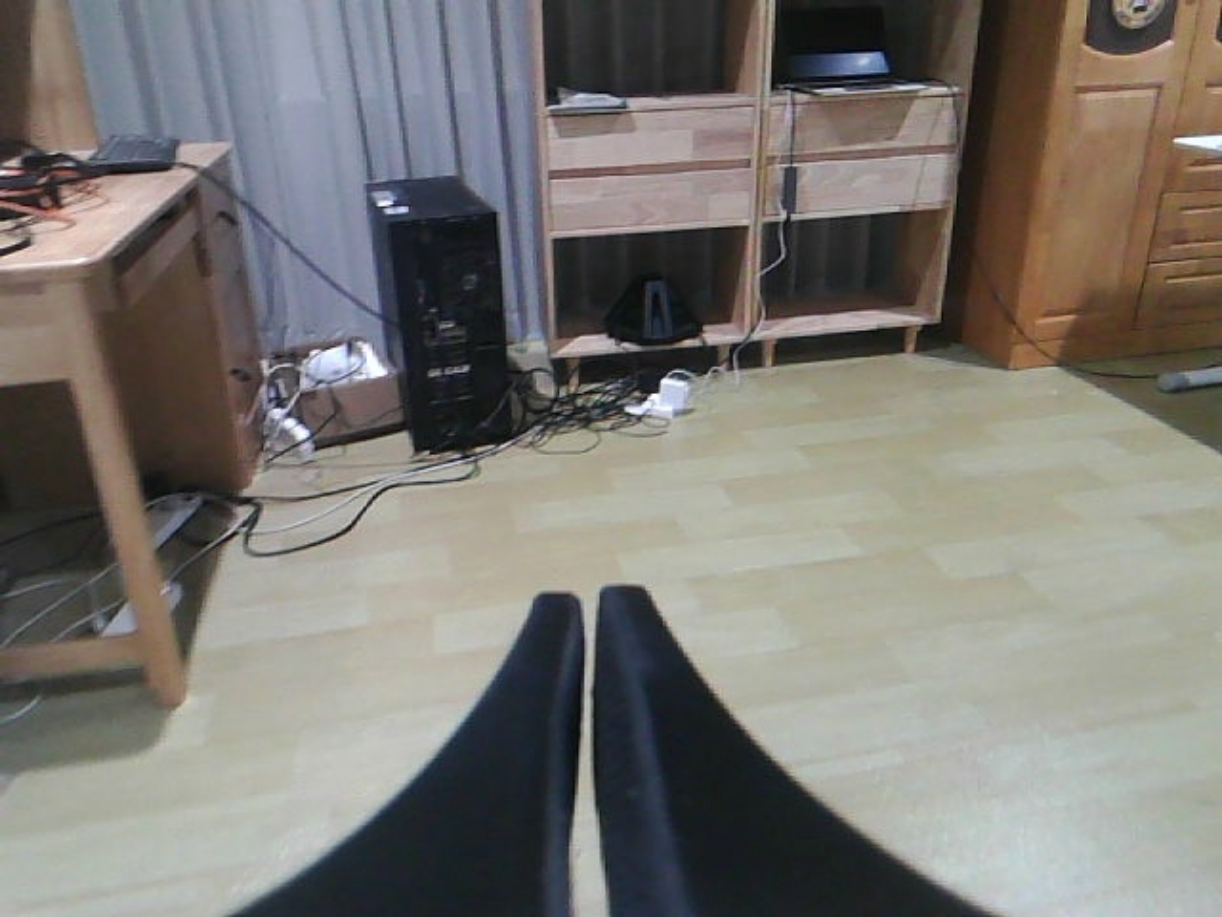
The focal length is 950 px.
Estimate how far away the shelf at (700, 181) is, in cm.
263.7
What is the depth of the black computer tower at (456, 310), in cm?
218.8
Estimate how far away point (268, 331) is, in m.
2.63
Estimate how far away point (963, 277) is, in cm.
286.1
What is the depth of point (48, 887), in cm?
121.1
